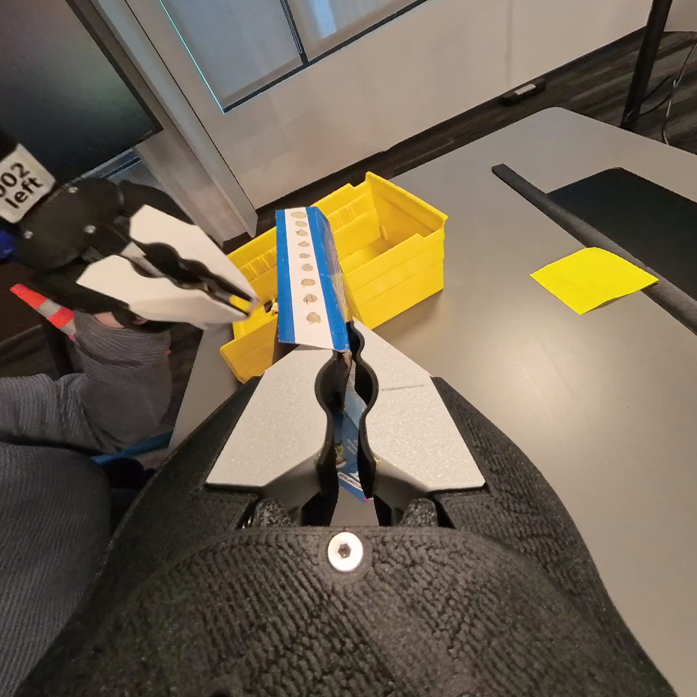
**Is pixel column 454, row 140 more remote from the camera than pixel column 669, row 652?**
yep

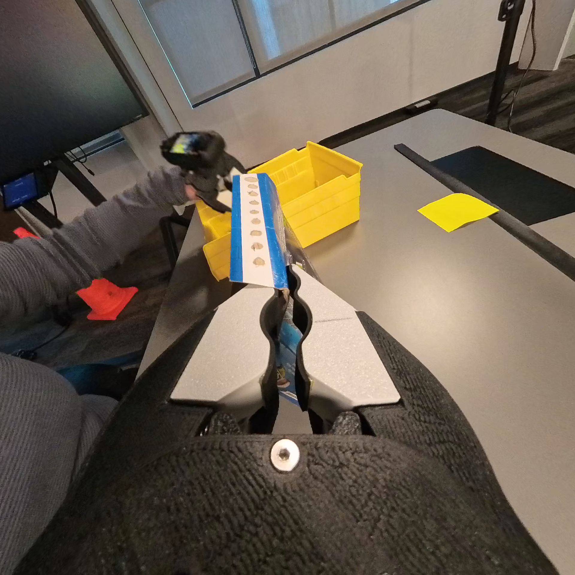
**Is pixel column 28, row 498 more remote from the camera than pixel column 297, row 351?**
yep

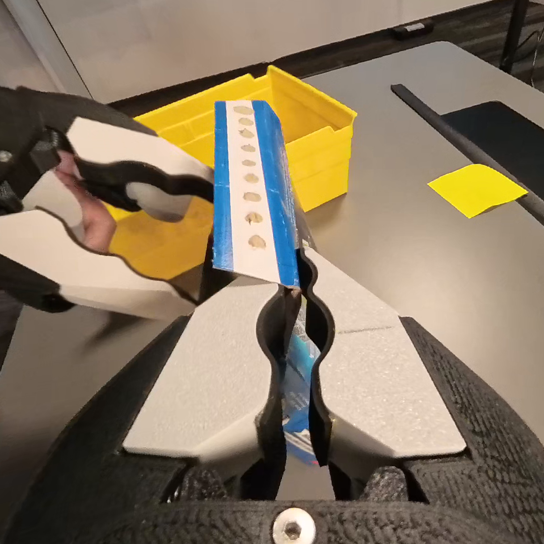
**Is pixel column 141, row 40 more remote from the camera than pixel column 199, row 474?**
yep

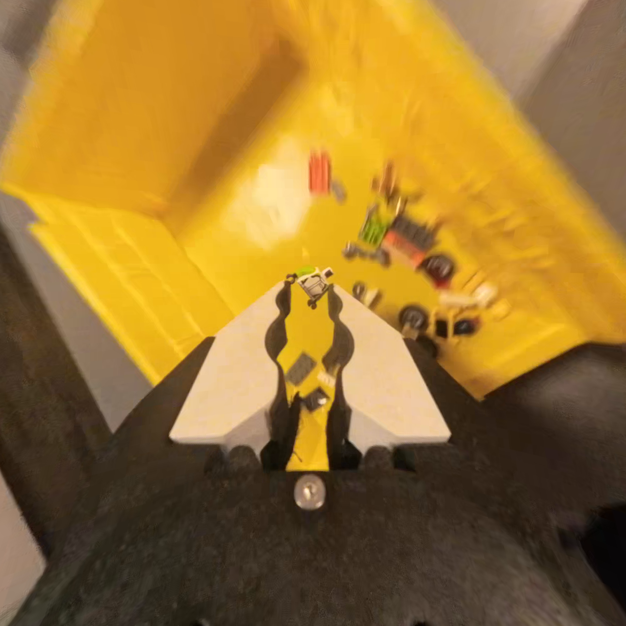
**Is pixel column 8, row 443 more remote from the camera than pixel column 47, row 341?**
yep

